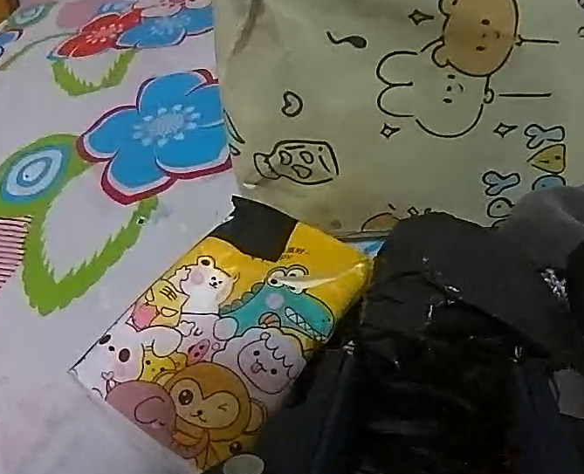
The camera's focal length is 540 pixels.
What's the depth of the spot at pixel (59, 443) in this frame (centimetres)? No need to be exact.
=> I'd estimate 14 cm.
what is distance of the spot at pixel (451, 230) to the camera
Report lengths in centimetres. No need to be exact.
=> About 12 cm.
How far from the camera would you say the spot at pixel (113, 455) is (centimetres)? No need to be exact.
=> 13 cm from the camera.
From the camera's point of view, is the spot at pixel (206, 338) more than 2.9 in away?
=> Yes
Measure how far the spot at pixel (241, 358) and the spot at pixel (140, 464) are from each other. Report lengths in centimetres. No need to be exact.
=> Estimated: 5 cm.
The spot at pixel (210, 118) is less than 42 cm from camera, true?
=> Yes
